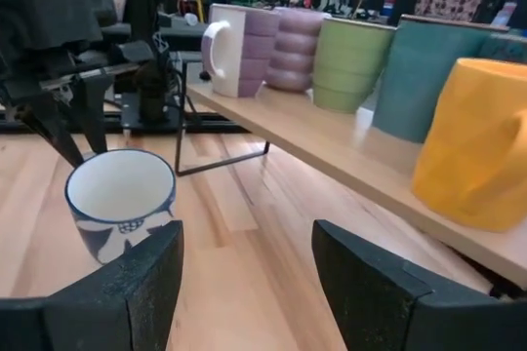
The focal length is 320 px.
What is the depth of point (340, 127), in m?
0.36
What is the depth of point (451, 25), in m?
0.28
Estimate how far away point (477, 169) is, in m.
0.19
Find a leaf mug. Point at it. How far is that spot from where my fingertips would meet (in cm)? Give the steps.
Where the fingertips would meet: pixel (252, 230), depth ≈ 10.9 cm
Leaf mug: pixel (121, 199), depth ≈ 28.4 cm
Ahead = object depth − fingertip depth = 28.4 − 10.9 = 17.5 cm
Right of the fingertips ≈ -10.1 cm
Down from the fingertips ≈ 0.2 cm
Straight-line distance = √(ahead² + right² + down²) = √(17.5² + (-10.1)² + 0.2²) = 20.2 cm
